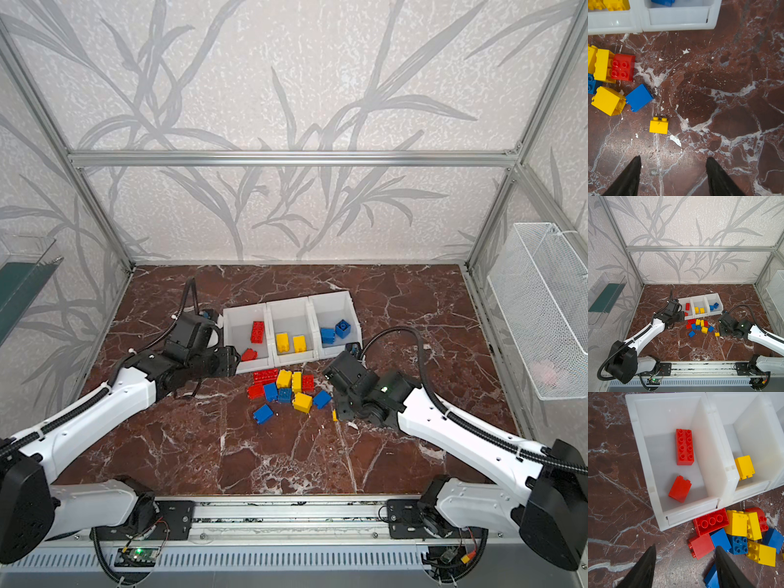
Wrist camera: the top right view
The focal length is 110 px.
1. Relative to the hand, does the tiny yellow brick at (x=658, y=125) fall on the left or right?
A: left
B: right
A: left
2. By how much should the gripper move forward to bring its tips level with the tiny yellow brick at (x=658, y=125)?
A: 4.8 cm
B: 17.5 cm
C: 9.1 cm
C: 9.1 cm
